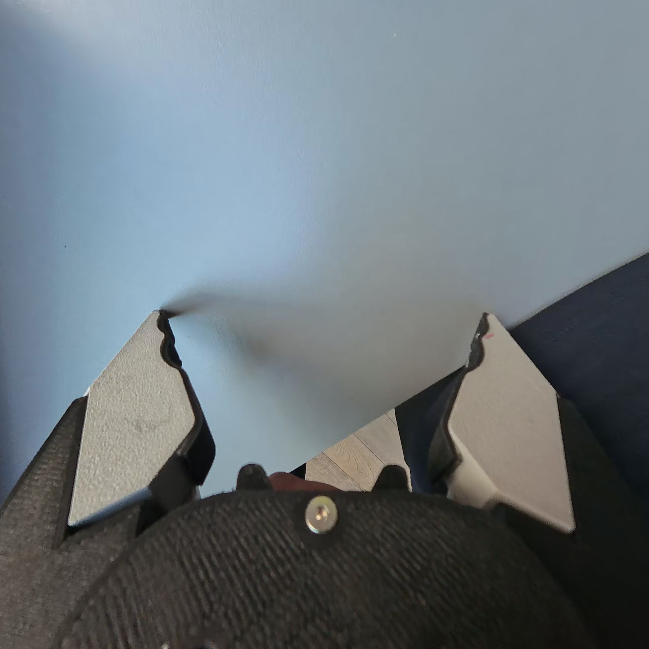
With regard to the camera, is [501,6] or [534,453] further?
[501,6]

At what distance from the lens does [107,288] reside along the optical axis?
13.3 centimetres

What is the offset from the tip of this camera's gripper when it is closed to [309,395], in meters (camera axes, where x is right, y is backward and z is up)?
(-0.008, -0.006, -0.056)

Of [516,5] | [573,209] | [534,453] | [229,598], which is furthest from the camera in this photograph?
[573,209]

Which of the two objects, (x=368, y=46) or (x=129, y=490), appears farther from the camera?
(x=368, y=46)

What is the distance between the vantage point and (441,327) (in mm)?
141

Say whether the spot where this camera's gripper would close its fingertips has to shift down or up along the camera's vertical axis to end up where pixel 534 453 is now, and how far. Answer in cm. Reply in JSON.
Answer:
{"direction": "down", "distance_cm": 4.5}

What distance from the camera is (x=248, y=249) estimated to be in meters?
0.127

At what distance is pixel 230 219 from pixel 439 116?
9.6 centimetres

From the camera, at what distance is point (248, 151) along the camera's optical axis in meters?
0.112

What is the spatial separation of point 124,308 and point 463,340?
17.6 centimetres

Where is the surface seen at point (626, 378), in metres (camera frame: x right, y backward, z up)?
(0.121, -0.109, -0.022)

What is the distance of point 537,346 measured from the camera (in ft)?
0.442

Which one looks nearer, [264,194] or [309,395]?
[264,194]

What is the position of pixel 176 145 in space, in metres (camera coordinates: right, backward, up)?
(-0.060, -0.111, 0.073)

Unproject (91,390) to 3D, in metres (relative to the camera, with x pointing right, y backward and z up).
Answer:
(-0.068, -0.080, -0.019)

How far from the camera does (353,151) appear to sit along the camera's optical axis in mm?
112

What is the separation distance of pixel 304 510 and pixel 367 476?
1377 millimetres

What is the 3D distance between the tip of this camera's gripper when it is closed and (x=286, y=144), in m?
0.073

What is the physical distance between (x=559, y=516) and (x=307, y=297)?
0.111m

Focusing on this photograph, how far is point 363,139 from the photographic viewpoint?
0.362 feet

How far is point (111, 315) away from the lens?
139 millimetres

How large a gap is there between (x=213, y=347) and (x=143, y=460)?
0.088m

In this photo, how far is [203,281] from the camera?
0.132 meters

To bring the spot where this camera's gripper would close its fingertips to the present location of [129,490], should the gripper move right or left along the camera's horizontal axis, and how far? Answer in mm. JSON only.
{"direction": "left", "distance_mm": 40}

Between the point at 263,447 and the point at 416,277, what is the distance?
13.7cm

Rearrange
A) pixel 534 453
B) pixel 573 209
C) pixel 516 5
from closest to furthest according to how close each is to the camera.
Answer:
pixel 534 453, pixel 516 5, pixel 573 209
